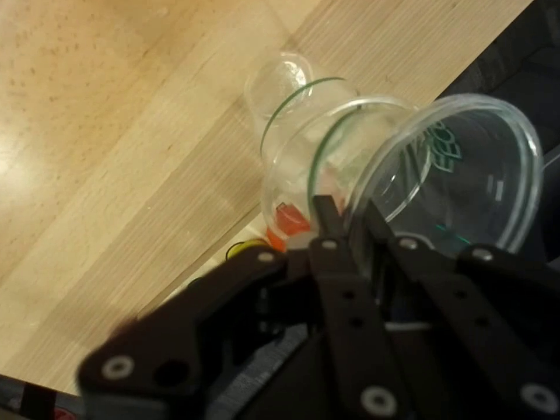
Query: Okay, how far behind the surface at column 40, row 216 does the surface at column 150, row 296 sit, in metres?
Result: 0.056
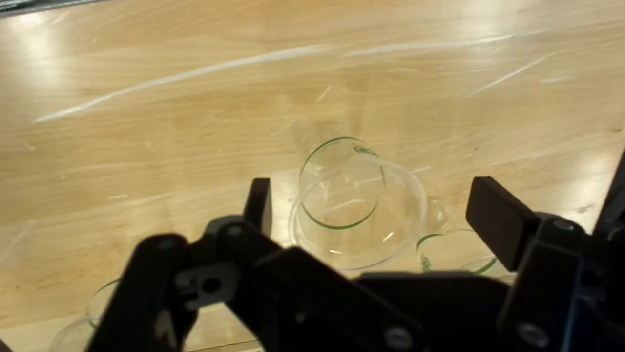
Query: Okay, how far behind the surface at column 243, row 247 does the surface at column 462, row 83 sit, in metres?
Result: 0.205
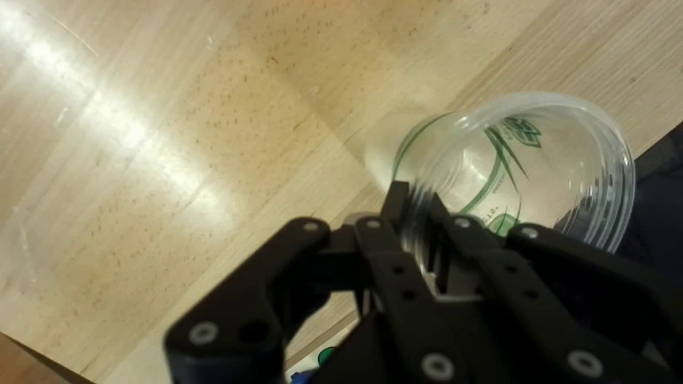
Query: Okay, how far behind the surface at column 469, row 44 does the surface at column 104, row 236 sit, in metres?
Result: 0.041
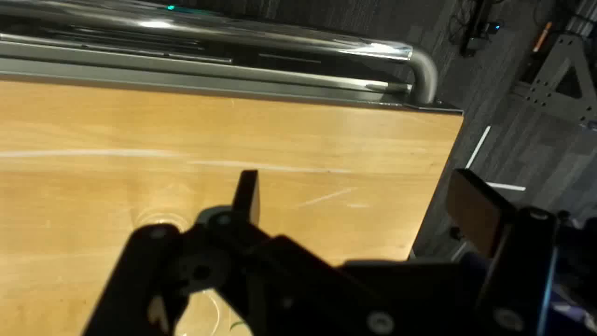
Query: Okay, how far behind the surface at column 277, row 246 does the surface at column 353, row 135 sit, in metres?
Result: 0.253
